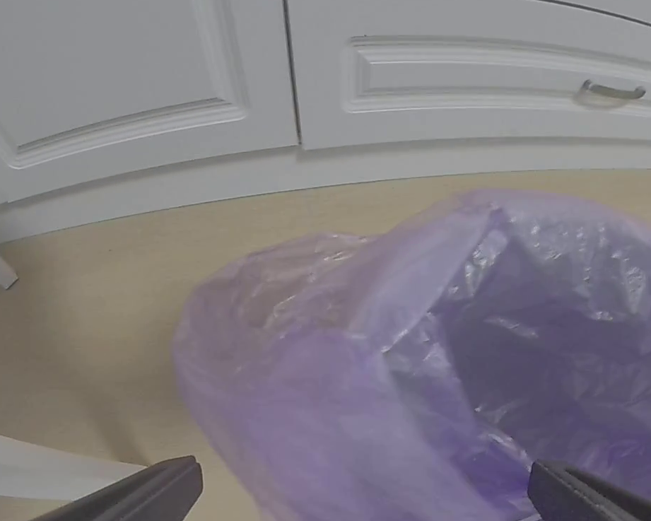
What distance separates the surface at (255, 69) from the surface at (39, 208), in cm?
About 36.4 centimetres
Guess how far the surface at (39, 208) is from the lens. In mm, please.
About 444 millimetres
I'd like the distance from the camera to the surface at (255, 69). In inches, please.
About 13.2 inches
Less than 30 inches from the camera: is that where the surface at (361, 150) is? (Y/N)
Y
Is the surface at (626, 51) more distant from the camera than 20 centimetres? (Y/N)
Y
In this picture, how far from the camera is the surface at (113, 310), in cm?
About 41.6 centimetres
